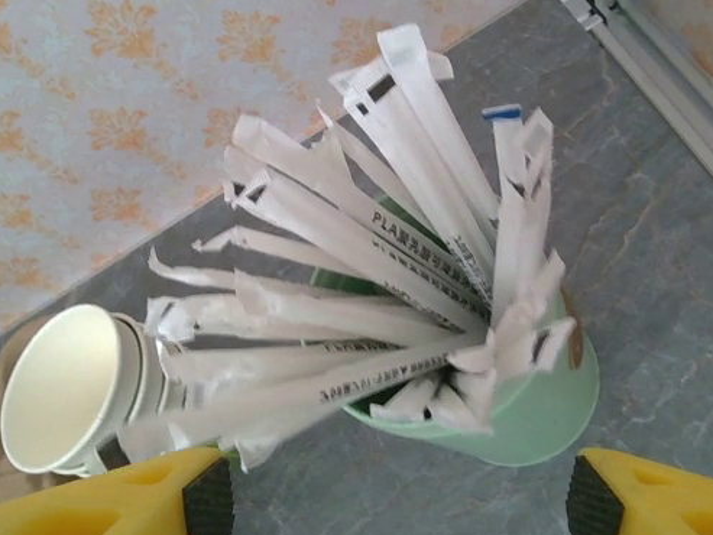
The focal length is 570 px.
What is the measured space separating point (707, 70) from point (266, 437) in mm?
426

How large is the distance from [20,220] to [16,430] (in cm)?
30.8

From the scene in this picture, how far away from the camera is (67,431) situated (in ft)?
0.975

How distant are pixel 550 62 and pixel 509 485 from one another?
1.025 ft

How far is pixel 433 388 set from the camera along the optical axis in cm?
20.4

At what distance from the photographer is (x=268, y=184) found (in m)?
0.181

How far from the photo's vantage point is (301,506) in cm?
38.9

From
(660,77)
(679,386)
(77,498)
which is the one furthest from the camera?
(660,77)

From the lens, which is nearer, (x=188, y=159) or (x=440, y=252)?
(x=440, y=252)

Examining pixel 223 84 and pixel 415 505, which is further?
pixel 223 84

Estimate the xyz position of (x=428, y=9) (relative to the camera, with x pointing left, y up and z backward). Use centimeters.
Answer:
(-6.2, 22.2, -47.8)

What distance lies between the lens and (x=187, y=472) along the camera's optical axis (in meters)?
0.083

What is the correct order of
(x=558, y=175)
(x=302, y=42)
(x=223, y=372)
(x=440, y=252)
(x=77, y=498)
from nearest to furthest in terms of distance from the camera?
(x=77, y=498)
(x=223, y=372)
(x=440, y=252)
(x=558, y=175)
(x=302, y=42)

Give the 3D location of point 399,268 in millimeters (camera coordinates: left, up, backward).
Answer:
(-18, 0, -225)

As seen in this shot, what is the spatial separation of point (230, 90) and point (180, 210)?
153 mm

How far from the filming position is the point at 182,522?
7.8cm

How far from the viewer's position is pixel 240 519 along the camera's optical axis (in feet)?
1.338

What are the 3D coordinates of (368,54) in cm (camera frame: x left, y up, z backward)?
(-1.1, 19.0, -50.1)

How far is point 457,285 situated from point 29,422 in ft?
0.785

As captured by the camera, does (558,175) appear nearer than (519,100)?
Yes

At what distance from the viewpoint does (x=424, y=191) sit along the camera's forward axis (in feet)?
0.693

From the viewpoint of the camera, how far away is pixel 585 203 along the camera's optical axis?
1.218 feet

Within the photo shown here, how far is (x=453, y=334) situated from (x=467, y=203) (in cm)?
6.1
